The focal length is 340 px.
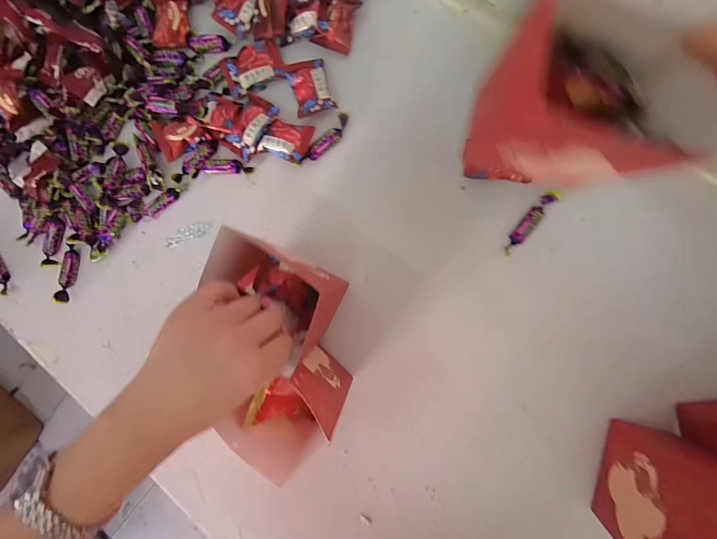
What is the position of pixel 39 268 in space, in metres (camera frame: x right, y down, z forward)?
(-0.409, -0.001, 0.437)

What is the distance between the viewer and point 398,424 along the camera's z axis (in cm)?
40.4

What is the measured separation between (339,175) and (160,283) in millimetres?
263

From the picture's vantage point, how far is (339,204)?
41.9 cm

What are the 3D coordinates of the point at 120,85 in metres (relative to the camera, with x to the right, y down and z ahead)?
(-0.300, -0.232, 0.429)

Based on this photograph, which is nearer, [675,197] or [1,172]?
[675,197]

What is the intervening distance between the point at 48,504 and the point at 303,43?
0.488 m

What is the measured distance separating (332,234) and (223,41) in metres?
0.274

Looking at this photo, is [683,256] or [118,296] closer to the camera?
[683,256]

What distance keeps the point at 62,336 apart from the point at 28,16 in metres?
0.391

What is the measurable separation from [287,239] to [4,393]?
1543 millimetres

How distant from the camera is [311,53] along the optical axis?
0.420 meters

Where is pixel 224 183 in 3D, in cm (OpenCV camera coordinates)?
(-16.7, -10.6, 42.3)

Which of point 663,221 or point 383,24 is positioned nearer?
point 663,221

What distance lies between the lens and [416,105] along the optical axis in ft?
1.354

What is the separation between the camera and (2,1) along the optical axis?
410 mm

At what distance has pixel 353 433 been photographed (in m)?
0.400

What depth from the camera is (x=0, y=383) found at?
1.234m

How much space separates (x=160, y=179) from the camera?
427 mm

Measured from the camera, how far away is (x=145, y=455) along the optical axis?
0.705ft

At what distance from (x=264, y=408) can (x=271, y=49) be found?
0.411 meters
